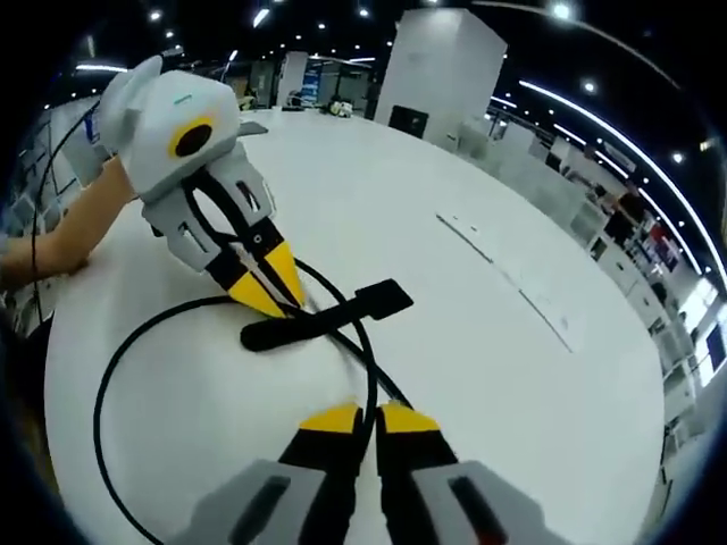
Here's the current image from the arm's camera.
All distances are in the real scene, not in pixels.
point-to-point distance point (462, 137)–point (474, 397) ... 110.2 inches
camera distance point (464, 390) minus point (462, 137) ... -76.5 inches
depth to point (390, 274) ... 9.3 inches
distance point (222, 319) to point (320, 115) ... 53.0 inches
